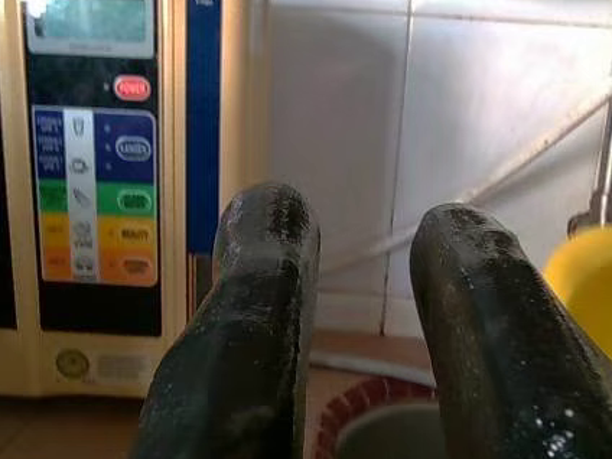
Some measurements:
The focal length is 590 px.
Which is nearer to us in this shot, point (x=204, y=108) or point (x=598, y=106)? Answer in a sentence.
When point (x=204, y=108) and point (x=598, y=106) are compared by distance to the camera, the closer is point (x=204, y=108).
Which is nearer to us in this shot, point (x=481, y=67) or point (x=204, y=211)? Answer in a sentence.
When point (x=481, y=67) and point (x=204, y=211) are compared by distance to the camera, the closer is point (x=204, y=211).
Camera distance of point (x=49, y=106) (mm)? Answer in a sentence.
Point (x=49, y=106) is at a depth of 321 millimeters.
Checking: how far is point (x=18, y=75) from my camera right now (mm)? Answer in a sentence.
Point (x=18, y=75) appears at a camera distance of 318 millimeters.
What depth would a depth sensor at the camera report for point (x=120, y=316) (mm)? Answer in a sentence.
The estimated depth of point (x=120, y=316) from the camera is 350 millimeters.
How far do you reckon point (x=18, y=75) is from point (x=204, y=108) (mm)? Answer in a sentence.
The direct distance between point (x=18, y=75) and point (x=204, y=108) works out to 103 millimeters.
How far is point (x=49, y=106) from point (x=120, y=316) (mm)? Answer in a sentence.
The real-world distance between point (x=49, y=106) and point (x=120, y=316) is approximately 127 millimeters.
